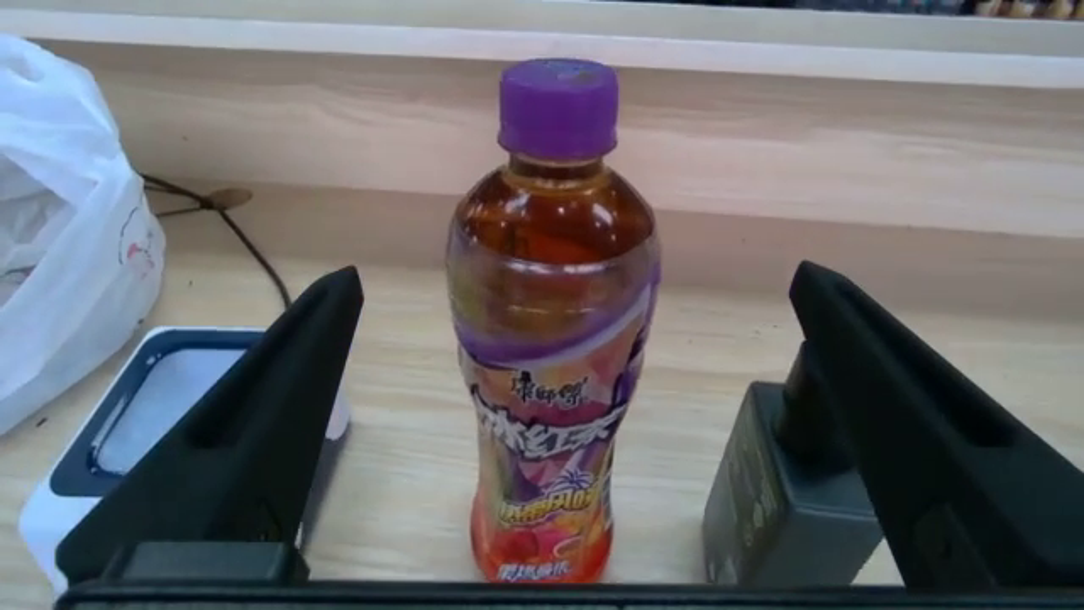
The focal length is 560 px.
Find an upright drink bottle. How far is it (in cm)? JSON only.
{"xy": [549, 390], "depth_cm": 15.5}
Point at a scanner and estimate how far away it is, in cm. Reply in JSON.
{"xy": [151, 399], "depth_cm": 26.4}
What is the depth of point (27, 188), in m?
0.464
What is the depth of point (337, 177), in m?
0.573
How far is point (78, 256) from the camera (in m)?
0.319
